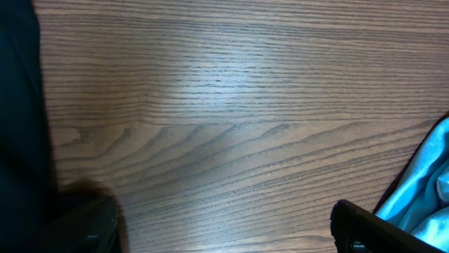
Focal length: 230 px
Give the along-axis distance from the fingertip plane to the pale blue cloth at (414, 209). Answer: Approx. 12.5 cm.
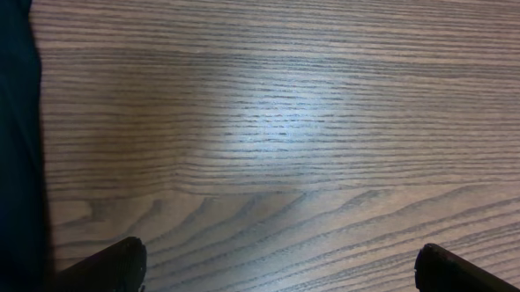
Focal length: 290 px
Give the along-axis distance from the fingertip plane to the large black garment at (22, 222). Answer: Approx. 4.8 cm.
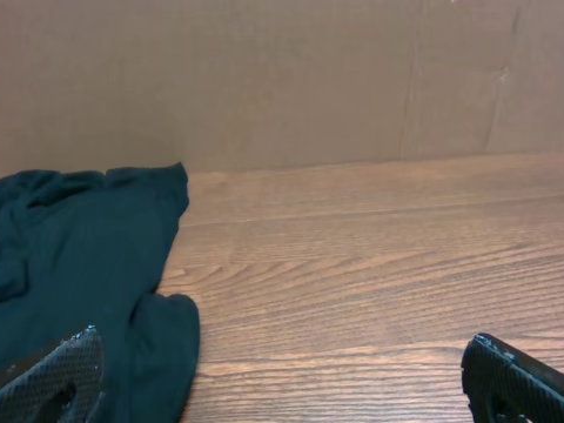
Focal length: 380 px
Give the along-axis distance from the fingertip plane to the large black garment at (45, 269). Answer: Approx. 23.3 cm.
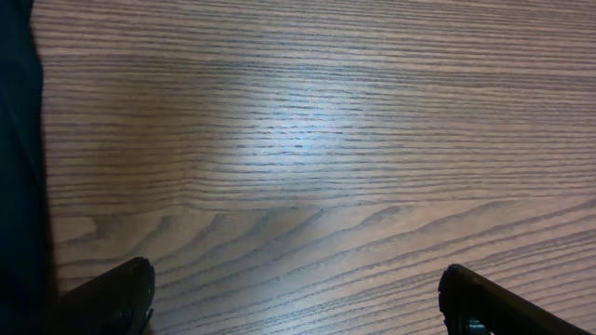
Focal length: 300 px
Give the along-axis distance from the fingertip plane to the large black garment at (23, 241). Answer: Approx. 4.8 cm.
